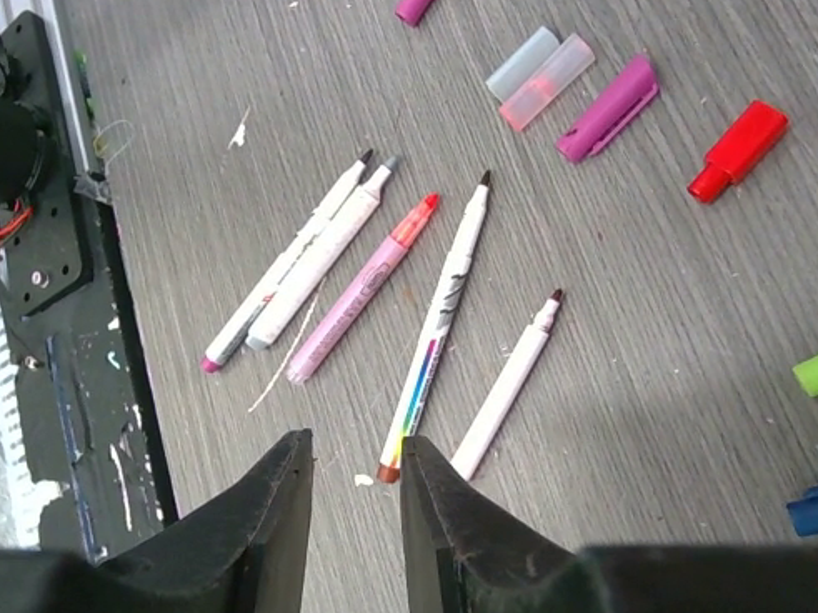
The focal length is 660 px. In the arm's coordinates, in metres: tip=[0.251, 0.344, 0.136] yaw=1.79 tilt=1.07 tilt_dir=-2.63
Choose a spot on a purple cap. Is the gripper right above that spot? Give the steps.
Purple cap: pixel (633, 87)
Going straight down, the gripper lands at: (506, 446)
Error right in the picture ≈ 0.056 m
Error up in the picture ≈ 0.127 m
Picture right, in the arm's axes = (cos(yaw), sin(yaw)) = (cos(1.79), sin(1.79)) = (-0.217, 0.976)
Picture up, in the arm's axes = (-sin(yaw), cos(yaw)) = (-0.976, -0.217)
Move = error right × picture right + error up × picture up = 0.056 × (-0.217, 0.976) + 0.127 × (-0.976, -0.217) = (-0.136, 0.027) m
New position = tip + move = (0.251, 0.344) + (-0.136, 0.027) = (0.115, 0.371) m
Length of the move = √((-0.136)² + 0.027²) = 0.139 m
Lined up (within 0.02 m)? 0.139 ≥ 0.02, so no
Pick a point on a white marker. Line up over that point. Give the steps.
White marker: pixel (364, 202)
Going straight down, the gripper lands at: (506, 446)
Error right in the picture ≈ -0.058 m
Error up in the picture ≈ 0.107 m
Picture right, in the arm's axes = (cos(yaw), sin(yaw)) = (cos(1.79), sin(1.79)) = (-0.217, 0.976)
Picture up, in the arm's axes = (-sin(yaw), cos(yaw)) = (-0.976, -0.217)
Move = error right × picture right + error up × picture up = -0.058 × (-0.217, 0.976) + 0.107 × (-0.976, -0.217) = (-0.092, -0.080) m
New position = tip + move = (0.251, 0.344) + (-0.092, -0.080) = (0.159, 0.264) m
Length of the move = √((-0.092)² + (-0.080)²) = 0.122 m
Lined up before the move (within 0.02 m)? 0.122 ≥ 0.02, so no
